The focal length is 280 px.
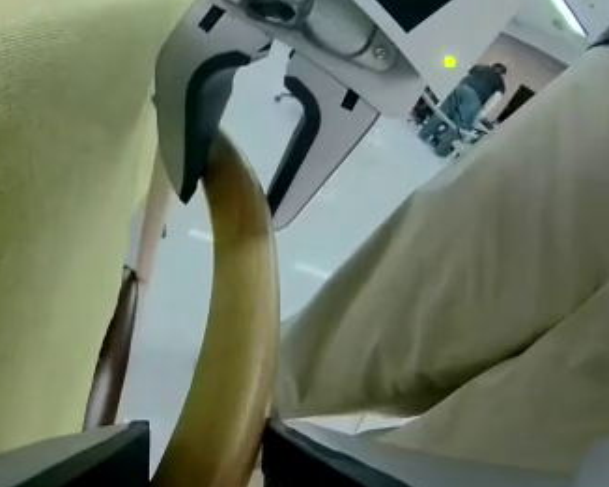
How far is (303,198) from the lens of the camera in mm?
149

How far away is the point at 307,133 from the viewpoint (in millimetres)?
131

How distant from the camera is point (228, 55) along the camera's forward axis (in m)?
0.110

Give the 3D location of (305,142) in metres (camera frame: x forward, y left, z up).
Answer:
(0.133, -0.002, 0.046)

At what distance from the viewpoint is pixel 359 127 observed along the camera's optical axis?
125 millimetres

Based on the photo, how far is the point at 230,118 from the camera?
6.227 feet

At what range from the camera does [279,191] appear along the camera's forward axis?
0.474 ft

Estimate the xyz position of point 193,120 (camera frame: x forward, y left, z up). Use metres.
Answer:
(0.129, 0.051, 0.063)

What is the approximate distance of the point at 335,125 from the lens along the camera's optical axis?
12.6 cm

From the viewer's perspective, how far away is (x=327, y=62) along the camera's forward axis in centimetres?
10.7

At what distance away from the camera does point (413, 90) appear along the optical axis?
0.368 ft
